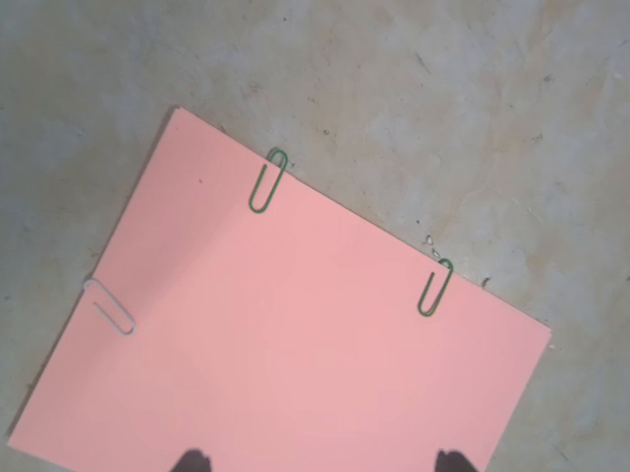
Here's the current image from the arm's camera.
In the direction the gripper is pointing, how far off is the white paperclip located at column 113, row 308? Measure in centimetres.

8.0 cm

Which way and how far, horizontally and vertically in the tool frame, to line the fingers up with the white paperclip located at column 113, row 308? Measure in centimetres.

Left: 8.1 cm and down: 2.1 cm

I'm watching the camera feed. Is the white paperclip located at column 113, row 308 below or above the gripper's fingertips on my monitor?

Above

